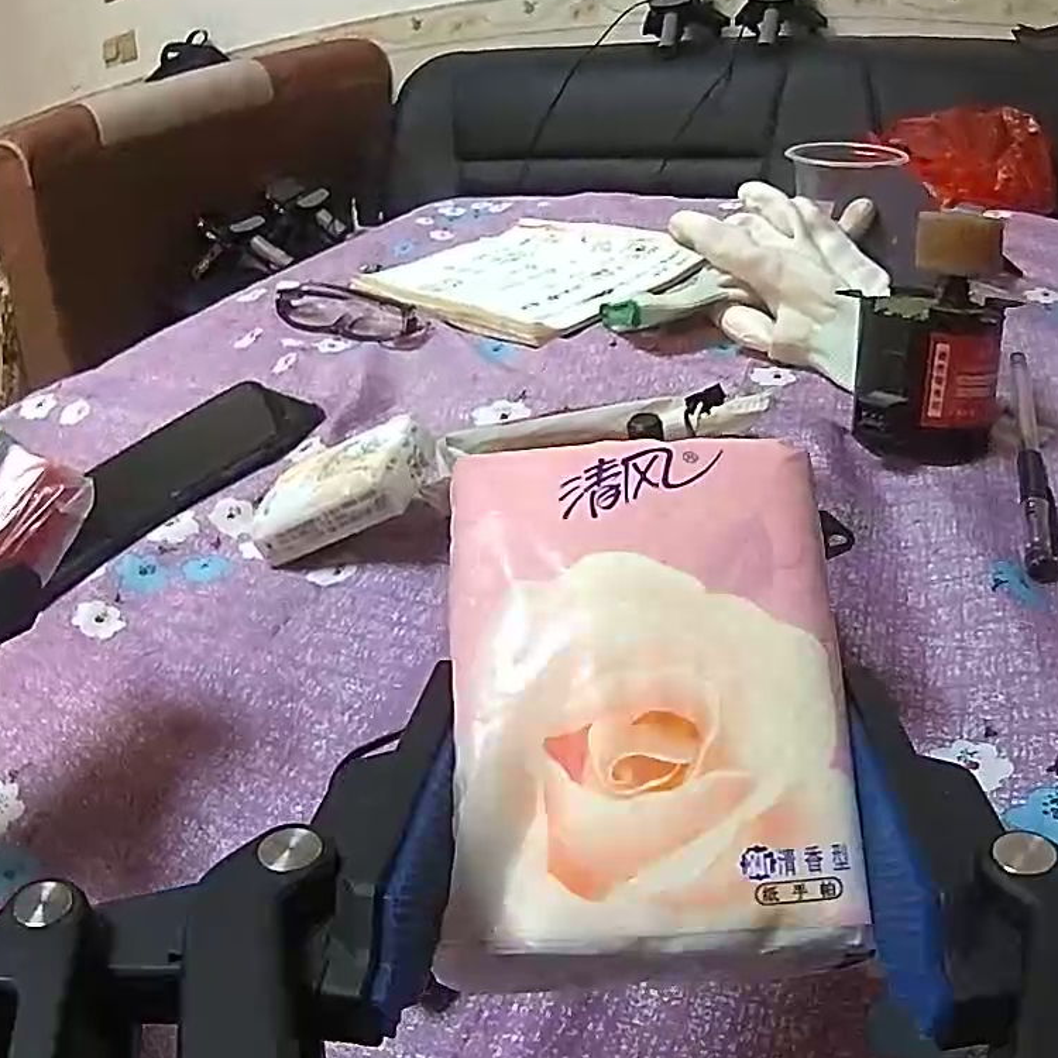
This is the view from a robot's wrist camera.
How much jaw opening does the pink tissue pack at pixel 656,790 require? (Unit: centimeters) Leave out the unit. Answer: 4.8
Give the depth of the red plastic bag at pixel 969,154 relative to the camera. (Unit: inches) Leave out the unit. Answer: 45.9
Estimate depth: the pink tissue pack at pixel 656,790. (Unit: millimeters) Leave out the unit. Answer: 96
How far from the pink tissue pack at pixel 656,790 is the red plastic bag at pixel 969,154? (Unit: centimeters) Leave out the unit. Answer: 127.0
